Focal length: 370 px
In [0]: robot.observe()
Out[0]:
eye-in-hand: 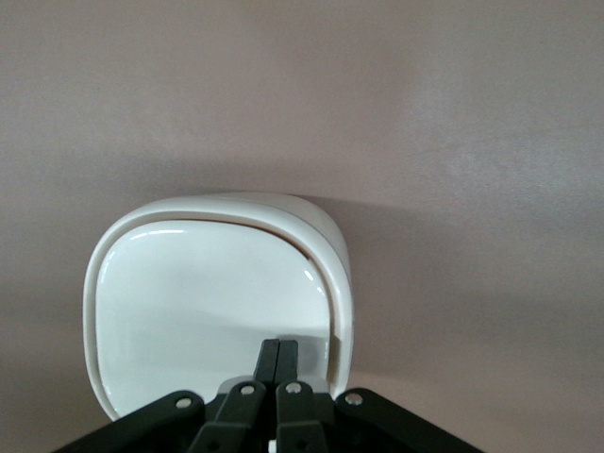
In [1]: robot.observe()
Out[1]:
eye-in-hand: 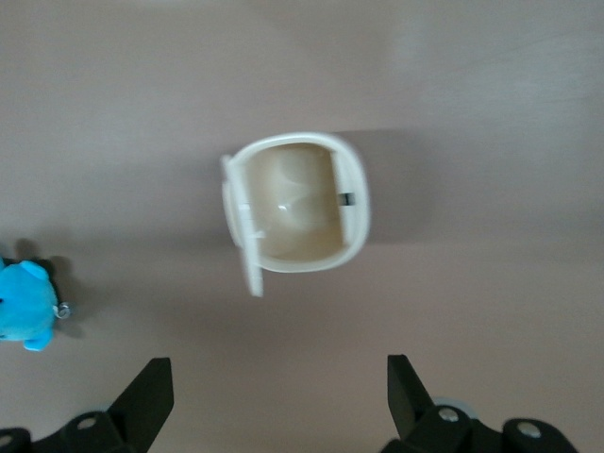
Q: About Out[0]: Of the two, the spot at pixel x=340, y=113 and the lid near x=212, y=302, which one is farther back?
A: The spot at pixel x=340, y=113
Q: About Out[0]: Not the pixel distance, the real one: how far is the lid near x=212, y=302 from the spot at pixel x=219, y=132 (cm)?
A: 17.0 cm
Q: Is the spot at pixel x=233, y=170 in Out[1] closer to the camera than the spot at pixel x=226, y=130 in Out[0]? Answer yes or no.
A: No
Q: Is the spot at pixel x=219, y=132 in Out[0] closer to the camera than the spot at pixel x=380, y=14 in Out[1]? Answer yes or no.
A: Yes
